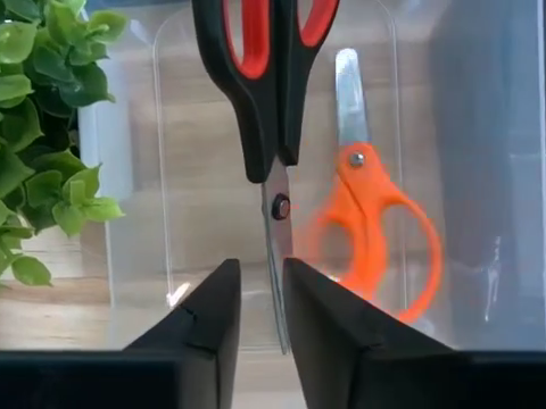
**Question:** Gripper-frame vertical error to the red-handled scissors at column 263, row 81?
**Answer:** up: 5.3cm

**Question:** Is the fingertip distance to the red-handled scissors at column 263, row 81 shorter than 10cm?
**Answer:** yes

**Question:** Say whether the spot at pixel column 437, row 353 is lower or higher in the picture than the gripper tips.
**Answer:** lower

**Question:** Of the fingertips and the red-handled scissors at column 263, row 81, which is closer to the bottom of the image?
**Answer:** the fingertips

